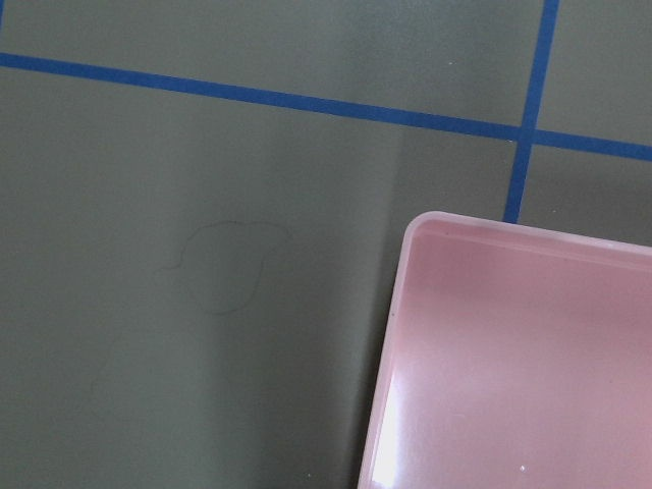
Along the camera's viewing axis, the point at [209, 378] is thirty-five centimetres out.
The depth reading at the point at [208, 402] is thirty-six centimetres.
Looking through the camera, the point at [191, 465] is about thirty-six centimetres away.
